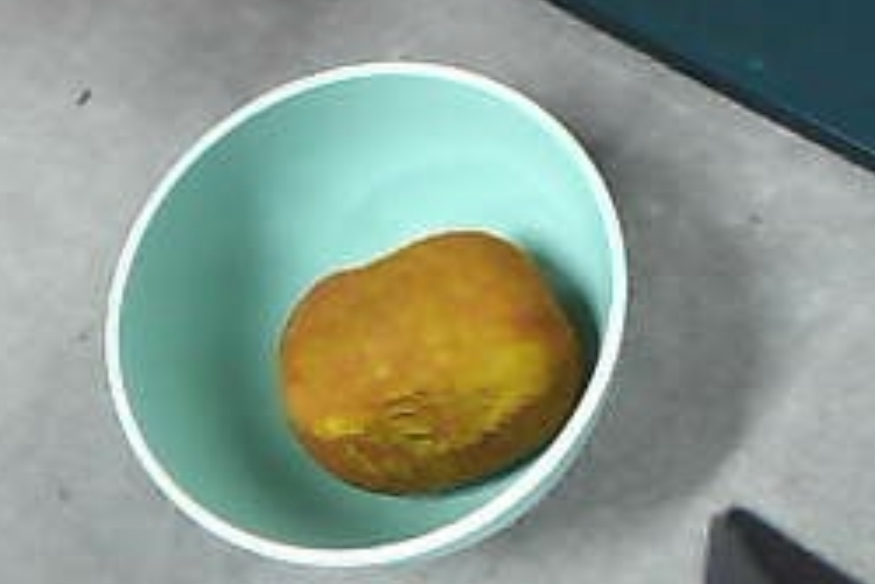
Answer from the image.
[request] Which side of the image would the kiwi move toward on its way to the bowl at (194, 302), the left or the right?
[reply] left
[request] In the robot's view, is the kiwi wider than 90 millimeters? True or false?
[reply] false
